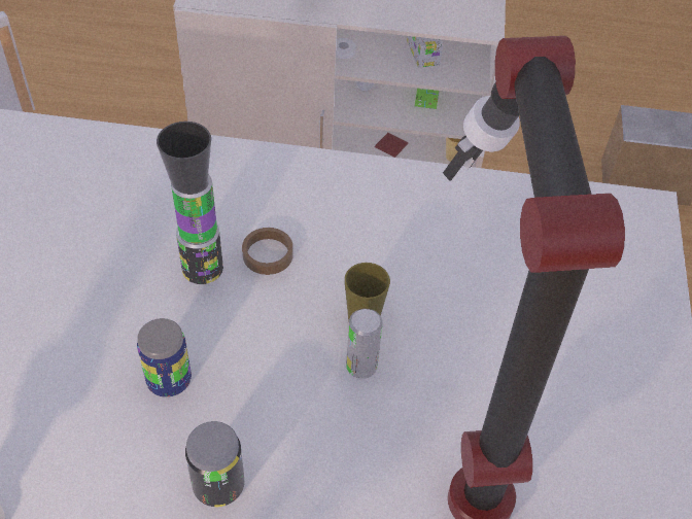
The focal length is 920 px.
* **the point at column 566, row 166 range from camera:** 0.97 meters.
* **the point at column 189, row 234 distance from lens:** 1.54 meters.
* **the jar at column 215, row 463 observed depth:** 1.29 meters.
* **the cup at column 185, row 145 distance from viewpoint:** 1.47 meters.
